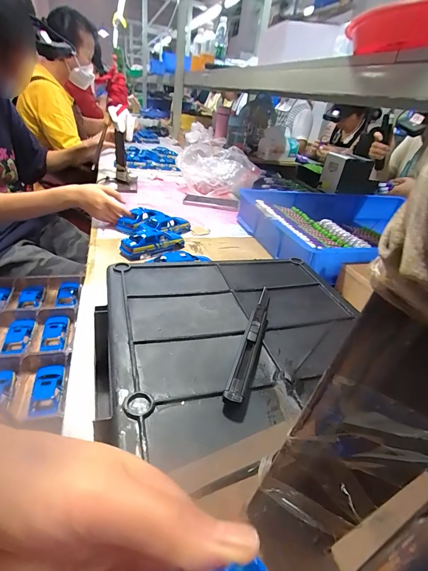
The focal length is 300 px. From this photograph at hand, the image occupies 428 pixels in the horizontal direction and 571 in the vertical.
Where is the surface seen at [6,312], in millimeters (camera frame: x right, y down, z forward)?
(-487, 64, 715)

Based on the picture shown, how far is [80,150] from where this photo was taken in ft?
3.356

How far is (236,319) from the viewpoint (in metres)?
0.315

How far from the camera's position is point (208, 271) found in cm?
38.6

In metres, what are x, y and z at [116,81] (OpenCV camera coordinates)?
(-0.269, -0.563, 0.840)

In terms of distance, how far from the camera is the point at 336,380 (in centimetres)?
9.0

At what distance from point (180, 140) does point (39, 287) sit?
49.92 inches

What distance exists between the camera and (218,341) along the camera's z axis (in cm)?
28.5

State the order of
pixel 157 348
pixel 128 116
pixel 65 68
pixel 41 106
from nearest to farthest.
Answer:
pixel 157 348 → pixel 128 116 → pixel 41 106 → pixel 65 68

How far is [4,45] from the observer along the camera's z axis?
2.358 feet

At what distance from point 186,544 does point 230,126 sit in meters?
1.433

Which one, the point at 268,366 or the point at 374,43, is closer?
the point at 268,366

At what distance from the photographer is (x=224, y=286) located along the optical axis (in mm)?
358

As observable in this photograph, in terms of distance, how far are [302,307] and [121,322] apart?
200mm

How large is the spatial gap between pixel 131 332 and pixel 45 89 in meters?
1.335

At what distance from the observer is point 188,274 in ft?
1.226

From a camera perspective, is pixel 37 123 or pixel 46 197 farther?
pixel 37 123

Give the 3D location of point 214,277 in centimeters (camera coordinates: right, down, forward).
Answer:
(0.1, -0.9, 37.3)

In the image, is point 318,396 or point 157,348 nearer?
point 318,396

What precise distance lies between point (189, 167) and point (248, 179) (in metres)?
0.197

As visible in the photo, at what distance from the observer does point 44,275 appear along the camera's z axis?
845 mm

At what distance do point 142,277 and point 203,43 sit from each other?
1.791 m

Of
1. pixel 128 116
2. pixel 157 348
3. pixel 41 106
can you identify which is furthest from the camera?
pixel 41 106
